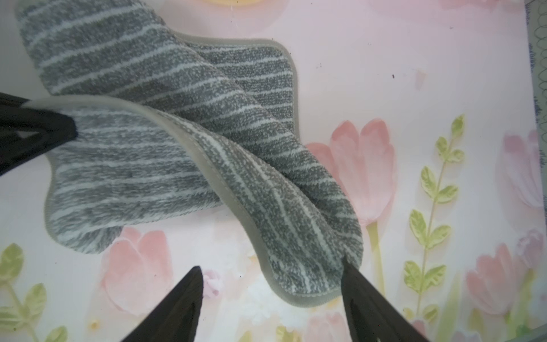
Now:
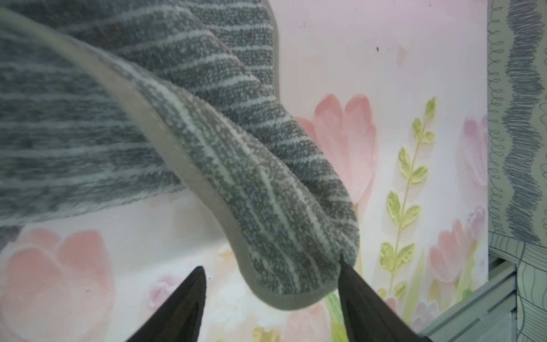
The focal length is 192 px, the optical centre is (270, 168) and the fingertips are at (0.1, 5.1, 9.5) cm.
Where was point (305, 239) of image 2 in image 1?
[310, 247]
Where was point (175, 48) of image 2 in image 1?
[217, 105]
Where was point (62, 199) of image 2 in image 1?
[146, 210]
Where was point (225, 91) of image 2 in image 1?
[252, 131]
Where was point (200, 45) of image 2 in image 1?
[234, 102]
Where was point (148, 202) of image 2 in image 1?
[197, 214]
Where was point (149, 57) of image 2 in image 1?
[200, 112]
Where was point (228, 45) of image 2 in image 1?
[257, 91]
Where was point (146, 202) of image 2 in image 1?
[196, 214]
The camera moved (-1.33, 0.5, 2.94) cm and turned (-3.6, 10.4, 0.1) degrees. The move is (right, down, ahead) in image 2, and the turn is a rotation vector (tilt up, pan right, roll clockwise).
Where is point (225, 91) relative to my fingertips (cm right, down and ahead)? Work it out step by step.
Match in image 1: (252, 131)
Lens distortion: small, but non-square pixels can throw off triangulation
Depth by eye ≈ 11.0 cm
Right of the camera ≈ -2.6 cm
Down from the camera ≈ -4.1 cm
Offset = (right, down, depth) - fingertips = (-2.6, -4.1, 11.0) - (0.1, 5.1, 9.5) = (-2.7, -9.2, 1.5) cm
Between the fingers? no
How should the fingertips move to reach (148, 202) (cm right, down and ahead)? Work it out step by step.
Match in image 1: (197, 214)
Lens distortion: small
Without the rotation = (197, 214) rotated by (3.6, -10.4, -0.1) degrees = (155, 205)
Disparity in x = 155 - 148 = 7 px, too small to triangulate
Depth by eye ≈ 12.4 cm
Right of the camera ≈ -8.0 cm
Down from the camera ≈ 2.0 cm
Offset = (right, down, depth) - fingertips = (-8.0, 2.0, 12.4) - (0.1, 5.1, 9.5) = (-8.1, -3.1, 2.9) cm
Between the fingers? no
